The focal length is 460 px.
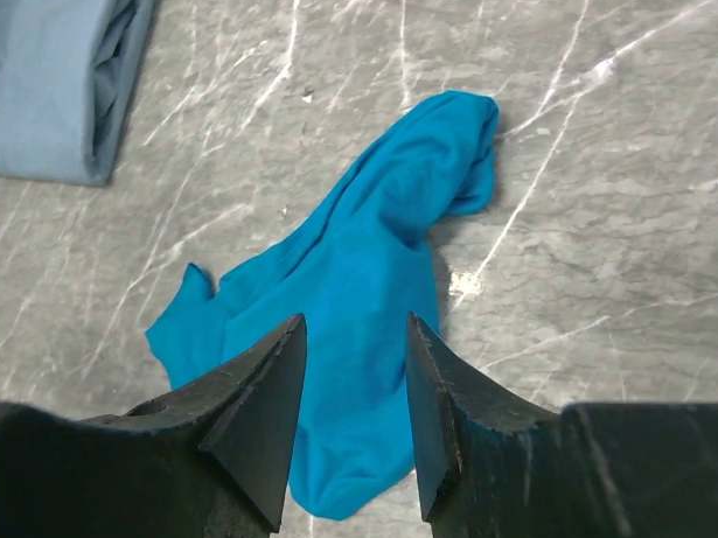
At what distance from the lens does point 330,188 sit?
14.96 inches

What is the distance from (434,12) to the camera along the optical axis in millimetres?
369

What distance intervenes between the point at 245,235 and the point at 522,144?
239 millimetres

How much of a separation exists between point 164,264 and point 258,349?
0.368m

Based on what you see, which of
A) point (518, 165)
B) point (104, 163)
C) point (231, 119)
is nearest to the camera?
point (518, 165)

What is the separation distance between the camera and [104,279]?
1.551 ft

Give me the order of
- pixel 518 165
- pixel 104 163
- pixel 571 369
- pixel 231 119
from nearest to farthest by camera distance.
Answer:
pixel 571 369
pixel 518 165
pixel 231 119
pixel 104 163

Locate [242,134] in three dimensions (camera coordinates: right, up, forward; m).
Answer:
(-0.109, 0.125, 0.430)

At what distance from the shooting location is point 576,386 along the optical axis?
282 millimetres

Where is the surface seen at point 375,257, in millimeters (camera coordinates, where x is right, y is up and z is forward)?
(10, 7, 285)

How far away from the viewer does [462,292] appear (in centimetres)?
32.1

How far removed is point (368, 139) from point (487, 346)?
188 mm

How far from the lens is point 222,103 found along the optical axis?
447 mm

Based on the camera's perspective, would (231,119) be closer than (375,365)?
No

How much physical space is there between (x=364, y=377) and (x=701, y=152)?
9.93 inches

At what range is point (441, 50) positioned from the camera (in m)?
0.360

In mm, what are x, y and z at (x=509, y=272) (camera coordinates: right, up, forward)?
(103, -2, 310)

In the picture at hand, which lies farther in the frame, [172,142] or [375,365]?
[172,142]

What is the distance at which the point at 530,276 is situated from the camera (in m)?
0.304

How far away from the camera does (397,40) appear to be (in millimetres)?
379

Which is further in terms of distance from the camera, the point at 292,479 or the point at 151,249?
the point at 151,249

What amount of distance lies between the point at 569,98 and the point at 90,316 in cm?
48.0

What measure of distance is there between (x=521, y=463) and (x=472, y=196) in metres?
0.287
